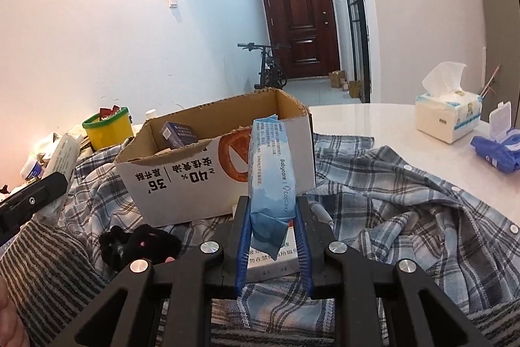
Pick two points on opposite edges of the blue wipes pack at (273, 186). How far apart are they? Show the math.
Real size ≈ 2.4 cm
Edge pixels: (248, 188), (295, 186)
Apparent size = √((295 - 248)² + (188 - 186)²) = 47 px
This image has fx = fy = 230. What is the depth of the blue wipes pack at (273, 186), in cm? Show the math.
Depth = focal length · real size / apparent size = 230 · 2.4 / 47 = 11.7 cm
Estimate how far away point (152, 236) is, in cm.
18.4
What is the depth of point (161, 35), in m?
1.126
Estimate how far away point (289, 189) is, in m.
0.118
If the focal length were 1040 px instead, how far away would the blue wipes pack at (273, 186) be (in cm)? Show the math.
Depth = focal length · real size / apparent size = 1040 · 2.4 / 47 = 53.1 cm
